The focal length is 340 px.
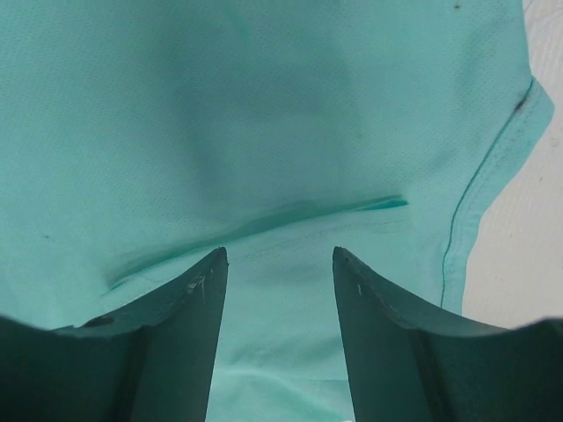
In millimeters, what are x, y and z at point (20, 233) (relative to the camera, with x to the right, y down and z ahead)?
(-122, 8, 158)

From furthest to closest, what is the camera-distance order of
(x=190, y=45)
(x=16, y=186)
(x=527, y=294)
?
(x=527, y=294), (x=16, y=186), (x=190, y=45)

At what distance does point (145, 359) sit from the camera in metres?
0.061

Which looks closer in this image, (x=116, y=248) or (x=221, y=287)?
(x=221, y=287)

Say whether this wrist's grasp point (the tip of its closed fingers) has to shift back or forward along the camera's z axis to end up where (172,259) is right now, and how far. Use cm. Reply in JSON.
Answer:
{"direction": "forward", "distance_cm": 2.0}

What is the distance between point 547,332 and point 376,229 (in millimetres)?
136

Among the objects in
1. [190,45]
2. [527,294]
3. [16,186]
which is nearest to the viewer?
[190,45]

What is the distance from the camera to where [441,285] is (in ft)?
0.639

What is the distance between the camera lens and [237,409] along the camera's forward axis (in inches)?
9.55

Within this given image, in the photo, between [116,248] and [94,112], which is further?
[116,248]

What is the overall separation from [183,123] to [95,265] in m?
0.086

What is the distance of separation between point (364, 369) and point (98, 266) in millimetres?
137

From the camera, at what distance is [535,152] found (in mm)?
161

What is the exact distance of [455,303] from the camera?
0.668 ft

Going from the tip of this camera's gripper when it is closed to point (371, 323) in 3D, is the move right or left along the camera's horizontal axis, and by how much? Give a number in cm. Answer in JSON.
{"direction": "right", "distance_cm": 2.4}

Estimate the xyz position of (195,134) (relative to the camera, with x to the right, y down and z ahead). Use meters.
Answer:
(-0.035, -0.033, 0.140)

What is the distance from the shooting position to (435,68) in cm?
13.7

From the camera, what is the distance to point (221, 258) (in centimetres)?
13.3

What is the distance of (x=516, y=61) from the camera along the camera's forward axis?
140 millimetres

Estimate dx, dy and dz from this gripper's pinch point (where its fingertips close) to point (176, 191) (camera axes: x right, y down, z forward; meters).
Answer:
(-0.045, -0.028, 0.001)

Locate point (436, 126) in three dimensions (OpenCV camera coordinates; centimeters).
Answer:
(6.7, -3.9, 14.8)

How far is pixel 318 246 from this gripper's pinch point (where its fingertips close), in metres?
0.028

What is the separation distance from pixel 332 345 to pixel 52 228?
6.59 inches

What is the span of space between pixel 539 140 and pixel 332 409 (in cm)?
21.7

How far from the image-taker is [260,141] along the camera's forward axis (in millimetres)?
143

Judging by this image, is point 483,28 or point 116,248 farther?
point 116,248

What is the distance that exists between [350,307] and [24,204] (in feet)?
0.483
